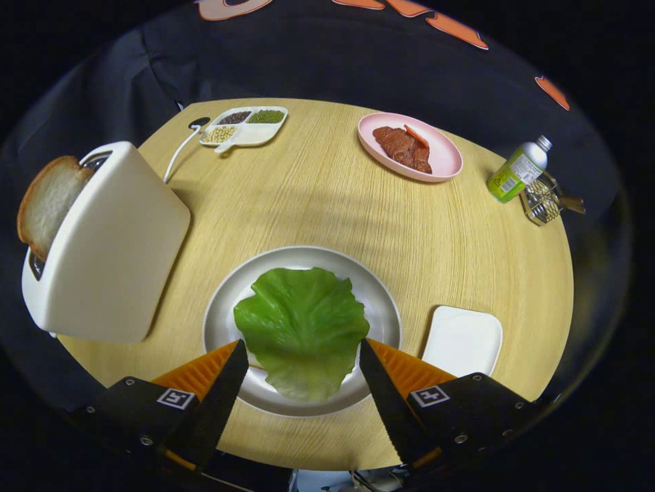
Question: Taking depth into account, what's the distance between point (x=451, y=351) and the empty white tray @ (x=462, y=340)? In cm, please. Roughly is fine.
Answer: ~2 centimeters

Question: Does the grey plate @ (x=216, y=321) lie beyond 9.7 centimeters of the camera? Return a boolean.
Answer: true

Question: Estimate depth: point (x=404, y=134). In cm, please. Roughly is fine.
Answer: ~34 centimeters

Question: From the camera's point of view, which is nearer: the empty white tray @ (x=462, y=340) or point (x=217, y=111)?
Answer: the empty white tray @ (x=462, y=340)

